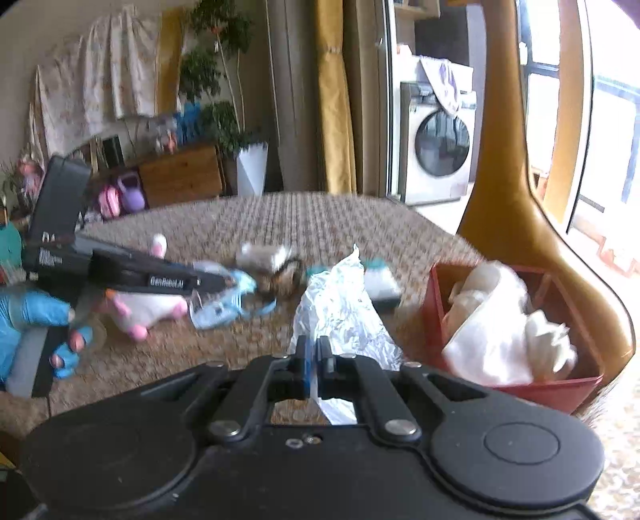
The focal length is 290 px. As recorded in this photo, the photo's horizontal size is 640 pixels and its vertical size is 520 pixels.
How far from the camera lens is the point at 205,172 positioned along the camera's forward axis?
1666mm

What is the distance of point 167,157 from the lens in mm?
1543

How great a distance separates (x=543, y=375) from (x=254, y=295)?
14.39 inches

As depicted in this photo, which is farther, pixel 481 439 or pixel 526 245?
pixel 526 245

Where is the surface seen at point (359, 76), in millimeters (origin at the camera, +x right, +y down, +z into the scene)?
(250, -1053, 1341)

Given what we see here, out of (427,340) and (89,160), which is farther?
(89,160)

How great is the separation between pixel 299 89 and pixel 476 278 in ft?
5.298

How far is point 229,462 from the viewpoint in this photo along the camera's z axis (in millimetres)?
46

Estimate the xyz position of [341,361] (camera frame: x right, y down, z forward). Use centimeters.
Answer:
(1.0, 3.1, 10.0)

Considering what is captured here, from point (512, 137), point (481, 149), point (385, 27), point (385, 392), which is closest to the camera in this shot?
point (385, 392)

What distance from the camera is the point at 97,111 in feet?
4.407

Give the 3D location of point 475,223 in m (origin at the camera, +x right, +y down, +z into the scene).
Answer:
(0.448, -0.132, 0.727)

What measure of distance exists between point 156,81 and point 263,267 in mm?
1798

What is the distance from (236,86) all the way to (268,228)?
1.511 meters

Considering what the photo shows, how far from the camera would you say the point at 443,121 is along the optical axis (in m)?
1.585

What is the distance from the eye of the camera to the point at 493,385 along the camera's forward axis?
0.193 metres

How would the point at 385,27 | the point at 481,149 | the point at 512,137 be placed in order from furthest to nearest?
the point at 385,27
the point at 481,149
the point at 512,137

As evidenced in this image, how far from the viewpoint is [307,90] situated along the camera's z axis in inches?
58.95

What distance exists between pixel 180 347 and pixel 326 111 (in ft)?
4.928

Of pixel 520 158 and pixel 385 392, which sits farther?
pixel 520 158

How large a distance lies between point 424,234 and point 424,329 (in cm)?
24.5

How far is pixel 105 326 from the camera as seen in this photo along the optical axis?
14.44 inches

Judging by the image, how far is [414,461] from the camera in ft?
0.150
